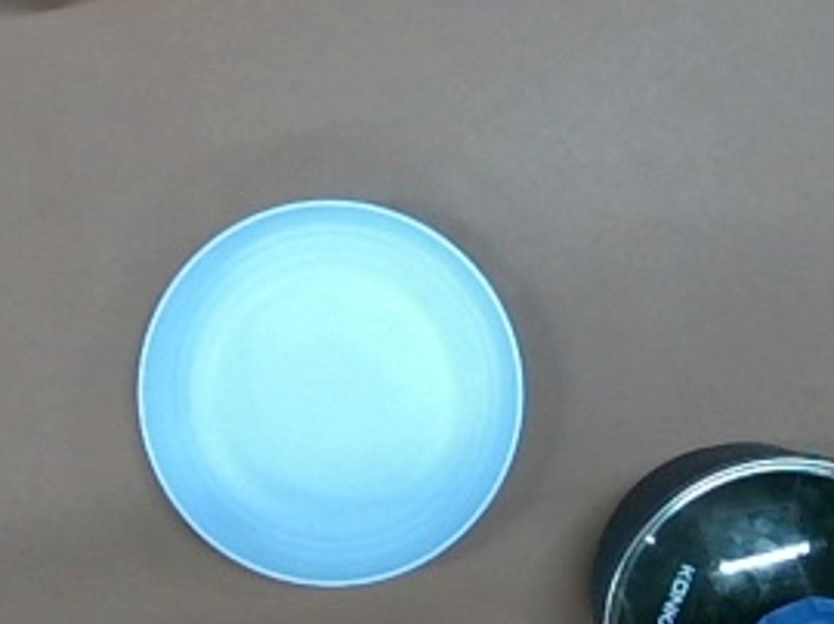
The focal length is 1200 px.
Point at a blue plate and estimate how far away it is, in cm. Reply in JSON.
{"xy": [332, 387], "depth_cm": 64.4}
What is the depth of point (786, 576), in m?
0.572
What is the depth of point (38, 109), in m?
0.630
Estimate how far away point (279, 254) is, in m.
0.629
